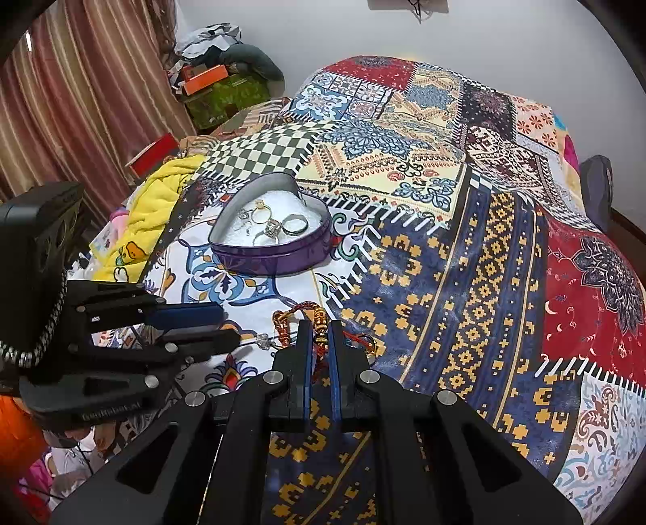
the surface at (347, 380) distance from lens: 3.1 inches
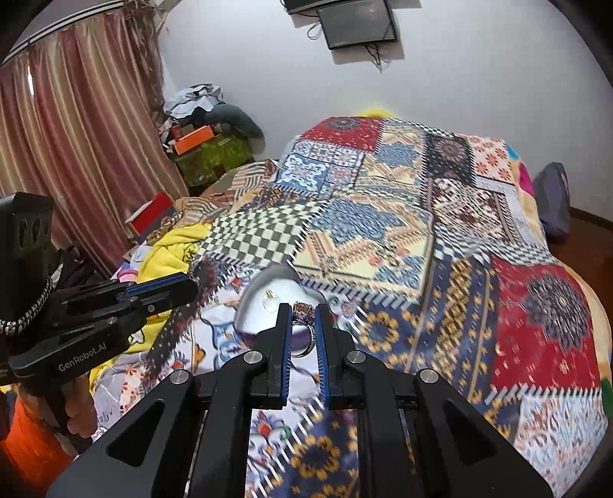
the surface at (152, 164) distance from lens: 59.6 inches
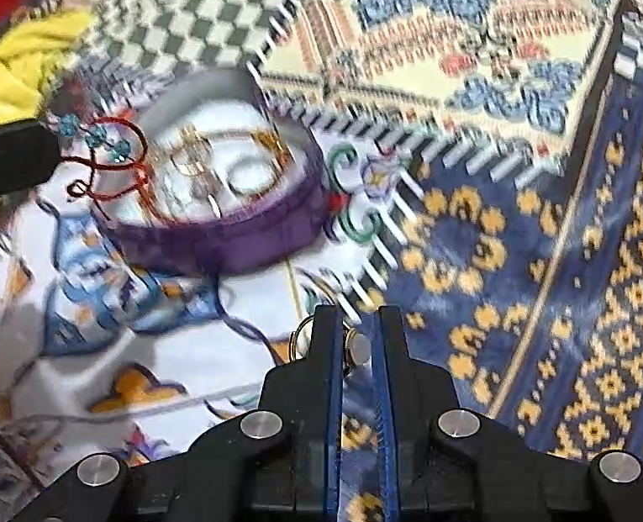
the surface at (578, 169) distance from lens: 7.0 inches
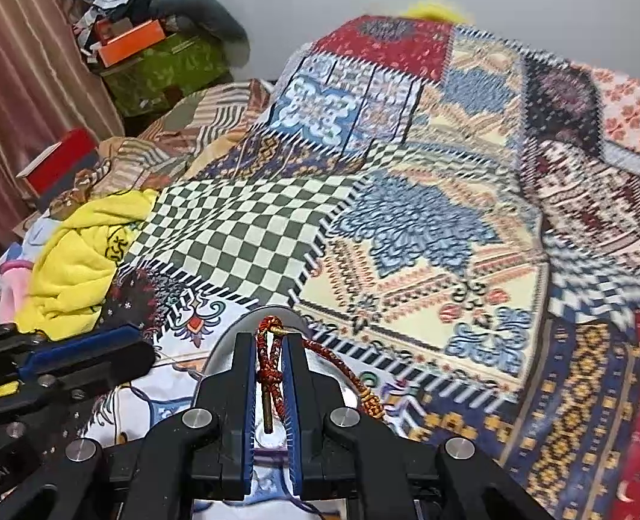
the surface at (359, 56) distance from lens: 22.3 inches
